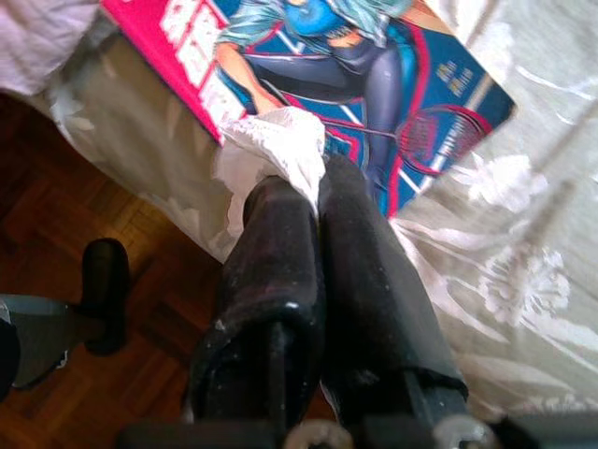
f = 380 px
- Along the optical axis, what's the offset from point (517,232) to point (56,398)?
- 443 mm behind.
- Along the optical axis, what's the offset from the magazine at (374,66) to point (486,332)?
- 37 mm behind.
- How far is the magazine at (374,66) located from the pale patterned bed sheet at (504,262)?
- Estimated: 155 mm.
- How far are point (392,189) and point (125,134) from each other?
- Somewhere around 179 mm.
- How far does point (184,161) lie from the point of view of this shot?
- Approximately 247 mm.
- What distance is the pale patterned bed sheet at (504,262) from the camera at?
- Depth: 252 mm.
- If I'm looking through this camera, how far away is point (540,330)?
- Close to 258 mm.
- Please report the distance between the lens and point (392,189).
- Maybe 230 mm.
